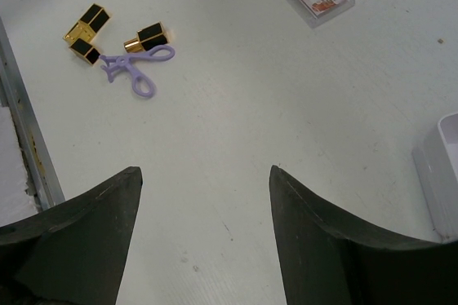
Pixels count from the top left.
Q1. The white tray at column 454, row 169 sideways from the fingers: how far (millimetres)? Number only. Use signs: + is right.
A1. +193

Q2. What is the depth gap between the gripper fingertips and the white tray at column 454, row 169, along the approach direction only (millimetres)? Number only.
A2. 60

